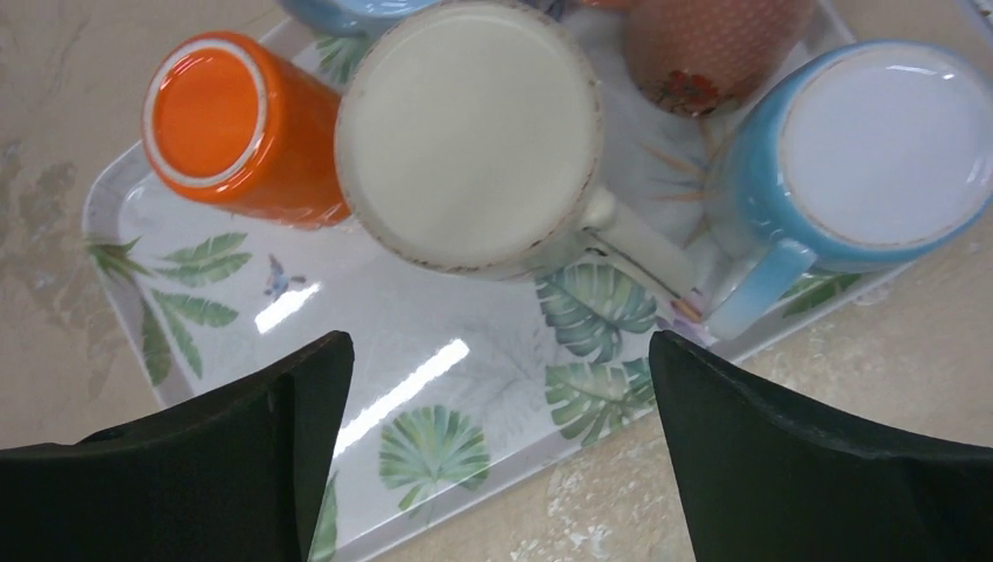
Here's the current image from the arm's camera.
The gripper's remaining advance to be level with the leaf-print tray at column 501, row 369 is 0.065 m.
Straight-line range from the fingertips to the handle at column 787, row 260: 0.119 m.
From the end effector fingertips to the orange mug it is 0.173 m.
